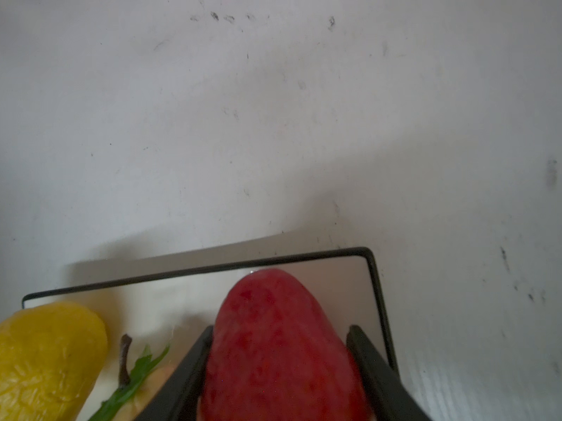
**Question:** If the gripper were lined up over the red strawberry at (x=281, y=346) but meant to reach the yellow lemon at (x=34, y=360), which way should it shift in the image, left or right?
**Answer:** Left.

**Question:** The arm sets a ruler down so it separates the red strawberry at (x=281, y=346) from the yellow lemon at (x=34, y=360). Which side of the ruler is the red strawberry at (x=281, y=346) on in the image, right or left?
**Answer:** Right.

